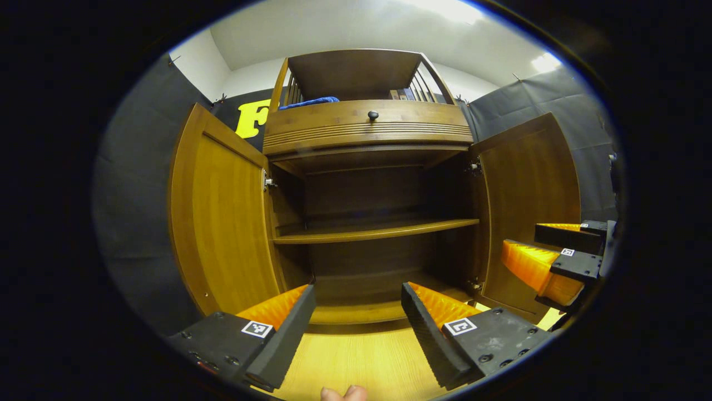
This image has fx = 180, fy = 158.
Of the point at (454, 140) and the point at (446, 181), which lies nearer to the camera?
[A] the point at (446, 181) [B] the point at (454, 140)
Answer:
[B] the point at (454, 140)
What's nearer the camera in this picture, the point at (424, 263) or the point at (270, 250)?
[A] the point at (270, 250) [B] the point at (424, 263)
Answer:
[A] the point at (270, 250)
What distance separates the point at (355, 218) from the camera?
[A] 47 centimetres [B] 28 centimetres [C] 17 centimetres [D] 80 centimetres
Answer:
[D] 80 centimetres
